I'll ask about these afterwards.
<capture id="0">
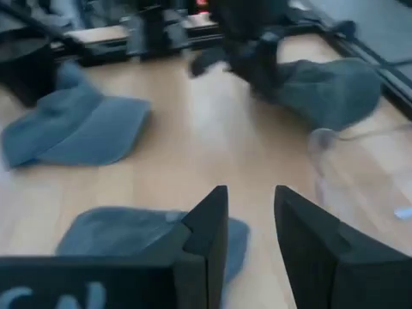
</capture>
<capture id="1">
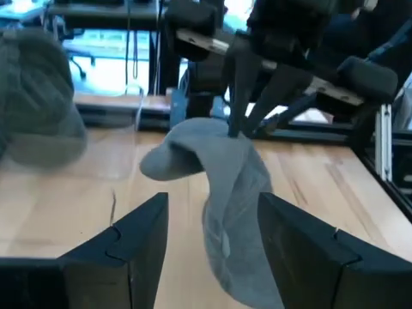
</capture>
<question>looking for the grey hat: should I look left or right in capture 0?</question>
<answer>left</answer>
